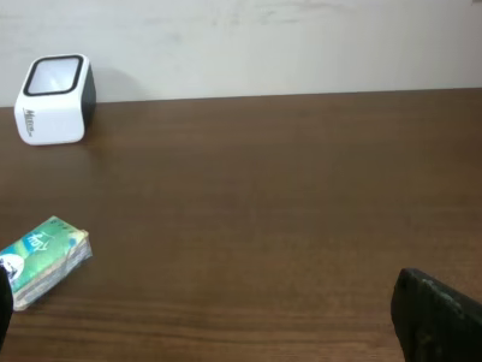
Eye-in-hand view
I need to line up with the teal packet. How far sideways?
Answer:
For the teal packet: 12.8 cm left.
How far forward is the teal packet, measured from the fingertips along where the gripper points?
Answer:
It's 16.7 cm.
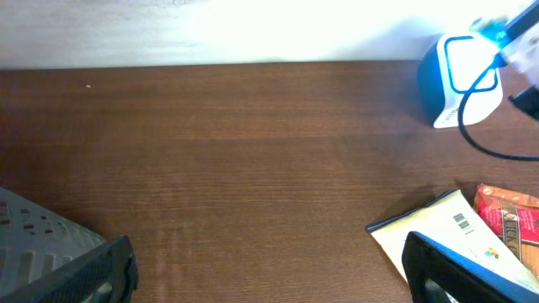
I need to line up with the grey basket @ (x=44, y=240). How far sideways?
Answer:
For the grey basket: 18.2 cm left.
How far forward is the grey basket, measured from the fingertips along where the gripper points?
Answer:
It's 9.3 cm.
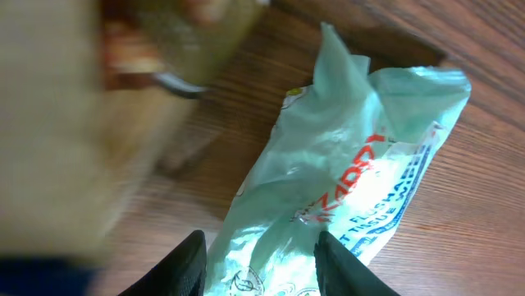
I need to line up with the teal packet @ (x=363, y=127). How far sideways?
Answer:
For the teal packet: 3.2 cm right.
